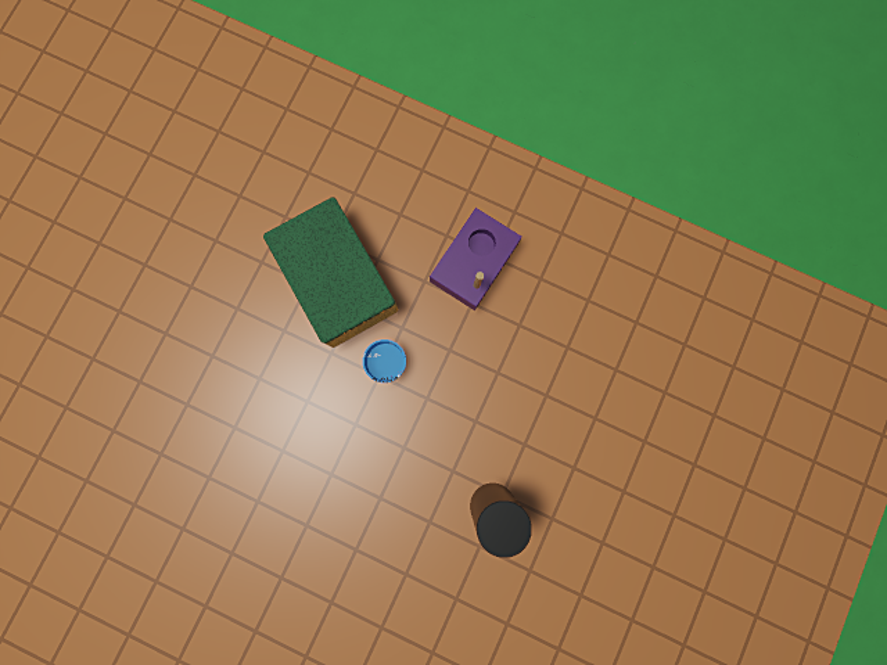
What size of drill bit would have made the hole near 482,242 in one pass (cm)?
2.2

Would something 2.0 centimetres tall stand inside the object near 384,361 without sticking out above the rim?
no

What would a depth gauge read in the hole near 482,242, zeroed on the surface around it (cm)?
1.1

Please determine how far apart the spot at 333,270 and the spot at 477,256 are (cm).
11.5

